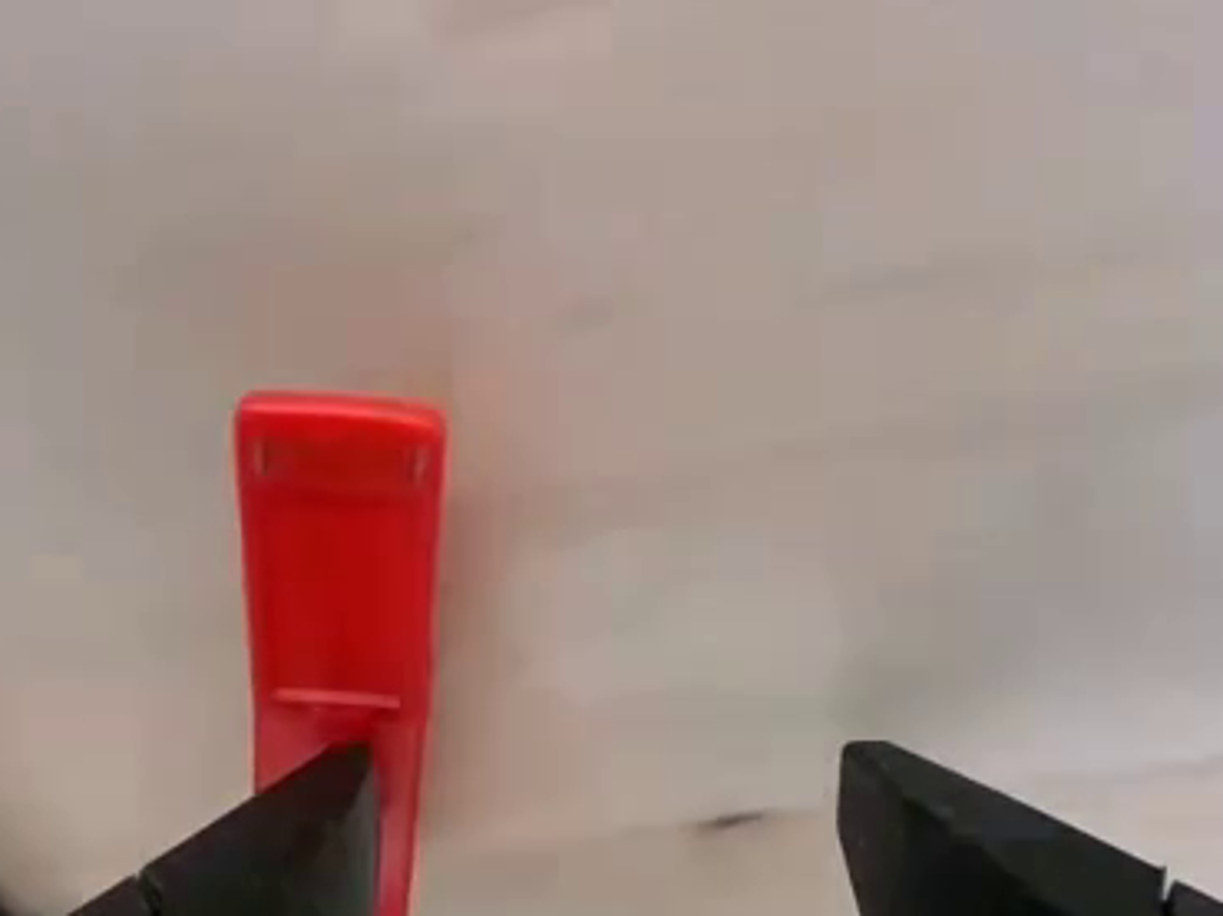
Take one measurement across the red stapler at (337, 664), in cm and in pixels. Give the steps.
Actual size ≈ 1.8 cm
Edge pixels: (252, 664), (434, 664)
Size in the image = 434 - 252 = 182 px
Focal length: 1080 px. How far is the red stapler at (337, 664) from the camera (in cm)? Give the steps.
Distance from the camera = focal length · actual size / size in the image = 1080 · 1.8 / 182 = 10.7 cm
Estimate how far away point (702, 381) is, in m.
0.10
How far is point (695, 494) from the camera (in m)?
0.11
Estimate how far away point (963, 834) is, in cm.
8.0
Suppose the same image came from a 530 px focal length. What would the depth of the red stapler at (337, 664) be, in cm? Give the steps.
Distance from the camera = focal length · actual size / size in the image = 530 · 1.8 / 182 = 5.2 cm
